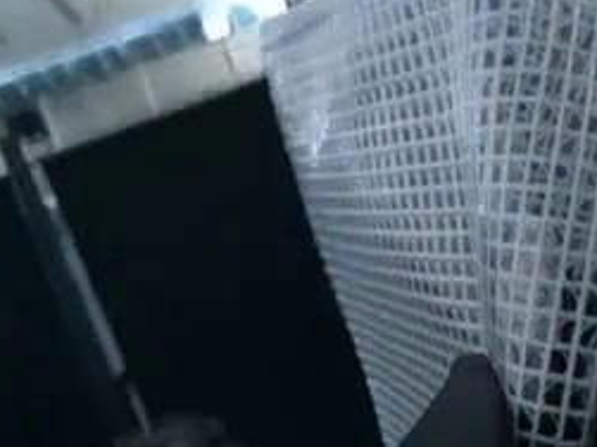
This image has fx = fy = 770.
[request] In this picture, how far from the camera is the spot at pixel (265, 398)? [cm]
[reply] 93.7
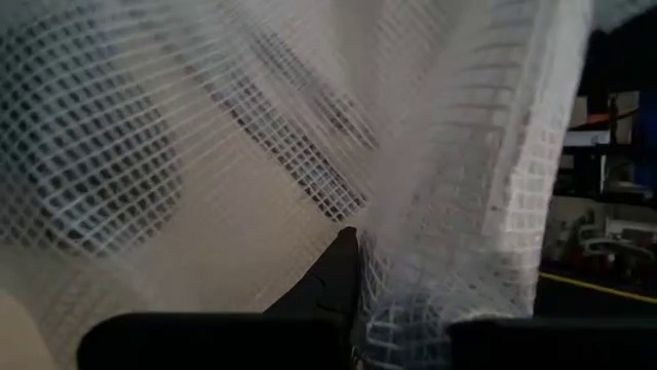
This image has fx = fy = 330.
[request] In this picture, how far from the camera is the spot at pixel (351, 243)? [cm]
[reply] 9.3
